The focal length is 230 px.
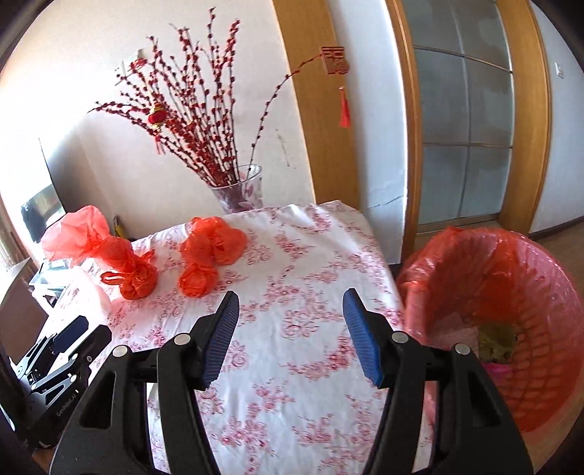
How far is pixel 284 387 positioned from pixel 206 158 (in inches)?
17.64

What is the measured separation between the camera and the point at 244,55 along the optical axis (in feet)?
1.721

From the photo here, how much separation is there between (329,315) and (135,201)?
3.386 feet

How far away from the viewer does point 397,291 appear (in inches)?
8.43

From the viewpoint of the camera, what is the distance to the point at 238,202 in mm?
503

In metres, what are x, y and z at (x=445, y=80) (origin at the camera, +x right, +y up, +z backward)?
(0.772, 0.784, -0.713)

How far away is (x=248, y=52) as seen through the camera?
519mm

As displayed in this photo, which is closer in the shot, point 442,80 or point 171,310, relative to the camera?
point 171,310

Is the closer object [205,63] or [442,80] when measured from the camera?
[205,63]

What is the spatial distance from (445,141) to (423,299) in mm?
1158

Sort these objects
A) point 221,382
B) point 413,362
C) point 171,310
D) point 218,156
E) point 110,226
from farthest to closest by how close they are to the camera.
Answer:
point 110,226 > point 218,156 > point 171,310 > point 221,382 > point 413,362

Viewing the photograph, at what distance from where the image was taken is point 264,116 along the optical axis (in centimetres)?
65.5

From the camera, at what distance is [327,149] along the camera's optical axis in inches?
27.61

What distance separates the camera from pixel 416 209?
809mm

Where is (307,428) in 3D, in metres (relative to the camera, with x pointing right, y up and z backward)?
(0.012, -0.149, -0.129)

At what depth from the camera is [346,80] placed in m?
0.567

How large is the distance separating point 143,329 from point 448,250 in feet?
1.292
